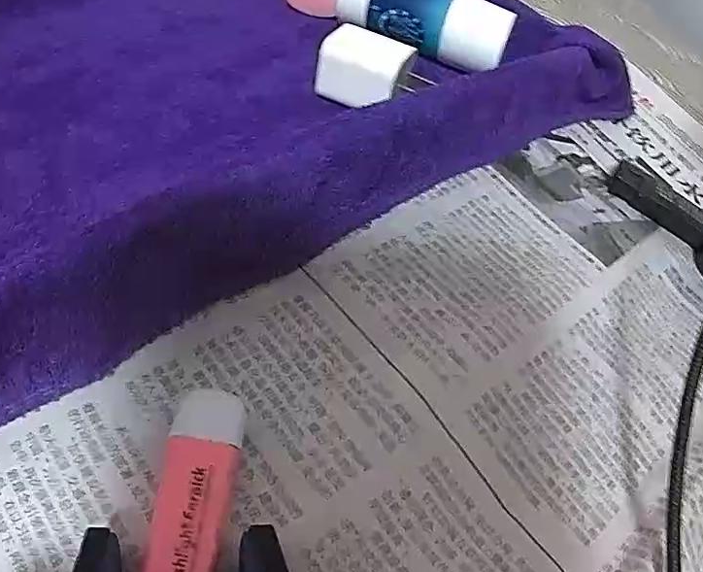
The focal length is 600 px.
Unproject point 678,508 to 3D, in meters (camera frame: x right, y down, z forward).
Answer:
(0.096, 0.054, 0.141)

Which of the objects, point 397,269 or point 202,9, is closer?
point 397,269

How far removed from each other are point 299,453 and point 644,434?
0.346ft

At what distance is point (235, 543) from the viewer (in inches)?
4.64

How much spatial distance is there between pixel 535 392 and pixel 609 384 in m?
0.029

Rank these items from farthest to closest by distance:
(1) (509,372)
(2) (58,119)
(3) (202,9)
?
1. (3) (202,9)
2. (2) (58,119)
3. (1) (509,372)

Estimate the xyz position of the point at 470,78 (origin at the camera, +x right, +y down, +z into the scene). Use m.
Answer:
(0.044, -0.071, 0.194)

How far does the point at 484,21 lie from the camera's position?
23.7 centimetres

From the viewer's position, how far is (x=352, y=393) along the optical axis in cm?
15.0

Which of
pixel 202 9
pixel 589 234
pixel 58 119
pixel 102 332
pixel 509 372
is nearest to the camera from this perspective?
pixel 102 332

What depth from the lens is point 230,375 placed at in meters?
0.146

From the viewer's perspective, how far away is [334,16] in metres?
0.269

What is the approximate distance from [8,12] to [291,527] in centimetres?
26.2

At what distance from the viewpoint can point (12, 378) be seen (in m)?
0.117

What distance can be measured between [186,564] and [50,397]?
57 millimetres

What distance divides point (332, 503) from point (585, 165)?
0.629ft

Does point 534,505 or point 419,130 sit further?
point 419,130

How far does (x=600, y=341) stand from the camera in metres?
0.181

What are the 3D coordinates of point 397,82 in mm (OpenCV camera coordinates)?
(20, -73, 208)

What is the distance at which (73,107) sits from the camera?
19.8 centimetres

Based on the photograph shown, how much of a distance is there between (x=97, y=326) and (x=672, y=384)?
175 mm

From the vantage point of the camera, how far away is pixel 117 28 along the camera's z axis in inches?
9.56

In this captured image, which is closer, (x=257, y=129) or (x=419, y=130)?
(x=419, y=130)
